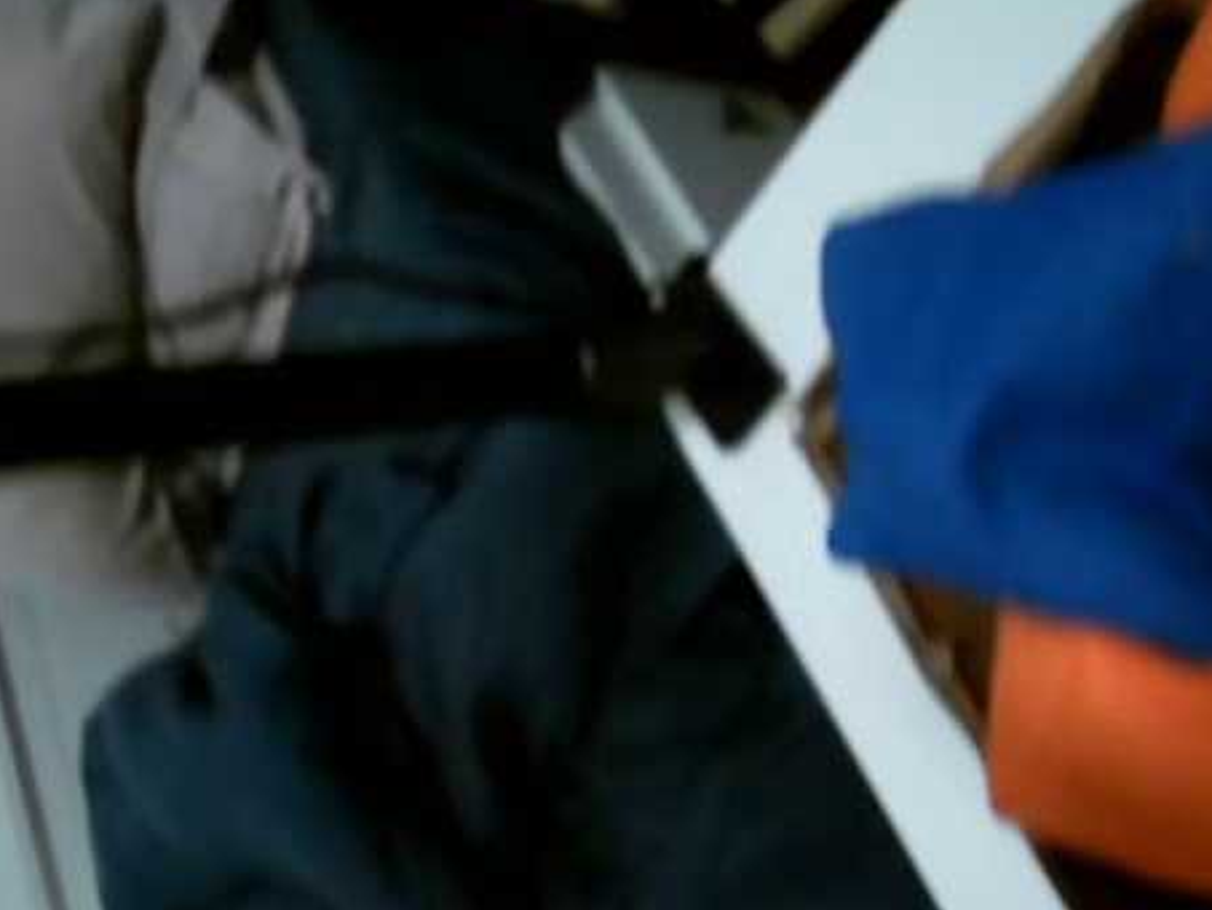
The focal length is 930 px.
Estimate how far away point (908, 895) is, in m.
0.354
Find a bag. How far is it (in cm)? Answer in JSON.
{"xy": [1063, 408], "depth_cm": 13.3}
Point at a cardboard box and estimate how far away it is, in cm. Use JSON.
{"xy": [932, 622], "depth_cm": 18.9}
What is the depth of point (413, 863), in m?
0.474
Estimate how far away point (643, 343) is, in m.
0.272
